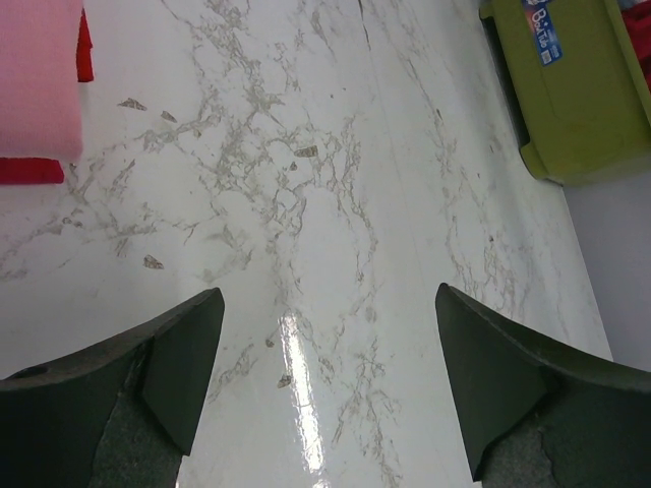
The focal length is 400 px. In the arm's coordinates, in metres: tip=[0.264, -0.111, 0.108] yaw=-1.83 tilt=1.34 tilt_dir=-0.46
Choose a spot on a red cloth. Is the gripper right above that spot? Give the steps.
Red cloth: pixel (16, 170)
Spot straight below the gripper: (211, 332)
Offset right in the image ~ -0.103 m
Offset up in the image ~ 0.057 m
Image right, in the arm's axes = (cos(yaw), sin(yaw)) = (cos(-1.83), sin(-1.83)) = (-0.256, -0.967)
Image up, in the arm's axes = (-sin(yaw), cos(yaw)) = (0.967, -0.256)
Move = offset right * image right + offset up * image up = -0.103 * (-0.256, -0.967) + 0.057 * (0.967, -0.256) = (0.081, 0.085) m
New position = tip + move = (0.264, -0.111) + (0.081, 0.085) = (0.345, -0.026) m
Distance to move = sqrt(0.081**2 + 0.085**2) = 0.117 m
Lined up (within 0.02 m)? 0.117 >= 0.02, so no
